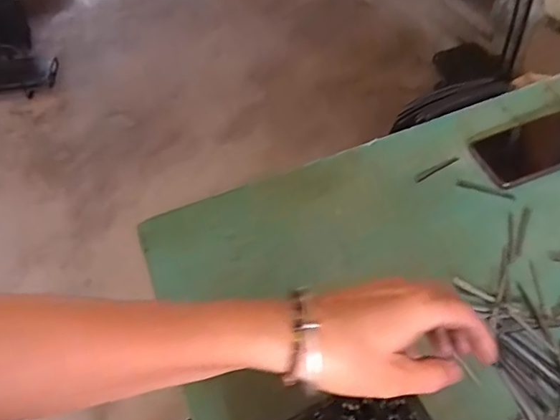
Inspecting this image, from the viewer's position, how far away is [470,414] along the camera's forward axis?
39.3 centimetres

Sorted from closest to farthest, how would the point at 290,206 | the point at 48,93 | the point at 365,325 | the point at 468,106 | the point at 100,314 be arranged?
the point at 365,325 < the point at 100,314 < the point at 290,206 < the point at 468,106 < the point at 48,93

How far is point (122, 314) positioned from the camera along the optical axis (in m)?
0.291

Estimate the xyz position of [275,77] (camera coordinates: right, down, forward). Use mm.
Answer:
(-14, -464, 1693)

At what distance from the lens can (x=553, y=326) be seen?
1.390 feet

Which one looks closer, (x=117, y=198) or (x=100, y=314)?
(x=100, y=314)

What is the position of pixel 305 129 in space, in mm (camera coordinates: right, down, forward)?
(87, -270, 1617)

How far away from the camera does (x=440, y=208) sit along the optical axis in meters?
0.525

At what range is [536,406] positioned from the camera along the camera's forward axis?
0.382 meters

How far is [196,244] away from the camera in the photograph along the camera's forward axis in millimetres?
518

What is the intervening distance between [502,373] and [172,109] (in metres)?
1.423

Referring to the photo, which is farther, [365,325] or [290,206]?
[290,206]

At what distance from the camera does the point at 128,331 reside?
28.3 cm

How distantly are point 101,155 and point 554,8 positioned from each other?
1417 millimetres

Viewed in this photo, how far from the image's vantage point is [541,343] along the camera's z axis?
414 mm

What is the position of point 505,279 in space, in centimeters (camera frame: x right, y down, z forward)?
(22.1, 6.8, 46.0)

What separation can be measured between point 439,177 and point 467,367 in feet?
0.753

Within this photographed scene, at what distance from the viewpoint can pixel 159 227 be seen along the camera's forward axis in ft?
1.753

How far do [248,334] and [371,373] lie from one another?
0.234 feet

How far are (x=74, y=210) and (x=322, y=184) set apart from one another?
1.054 meters

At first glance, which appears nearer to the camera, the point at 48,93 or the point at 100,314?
the point at 100,314

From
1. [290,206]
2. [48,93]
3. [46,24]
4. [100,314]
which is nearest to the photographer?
[100,314]

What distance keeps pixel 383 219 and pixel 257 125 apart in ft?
3.767
